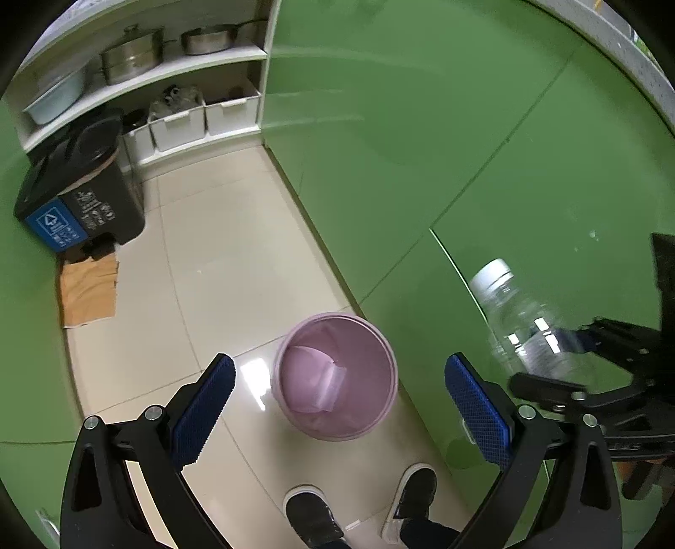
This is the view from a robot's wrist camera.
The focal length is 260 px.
<question>Which sits closer to the camera, point (561, 298) or point (201, 126), in this frame?</question>
<answer>I'd say point (561, 298).</answer>
<question>I'd like to know the distance between point (561, 298) and point (201, 126). (in cm) Round it.</question>
<answer>Estimated: 111 centimeters.</answer>
<question>Taking depth into account, what's the distance between point (189, 291) and point (236, 436) (cm)? Round it.</question>
<answer>42 centimeters</answer>
